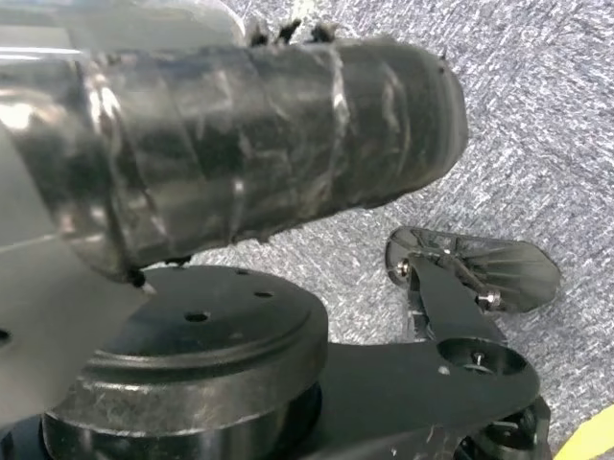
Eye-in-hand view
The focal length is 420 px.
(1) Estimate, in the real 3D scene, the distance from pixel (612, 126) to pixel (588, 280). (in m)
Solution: 0.051 m.
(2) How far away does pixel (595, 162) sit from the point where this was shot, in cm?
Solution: 13.1 cm.
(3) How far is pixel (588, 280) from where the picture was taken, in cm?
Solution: 14.0 cm.
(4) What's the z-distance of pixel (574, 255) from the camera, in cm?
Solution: 14.1 cm.
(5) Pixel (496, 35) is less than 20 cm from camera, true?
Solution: Yes.
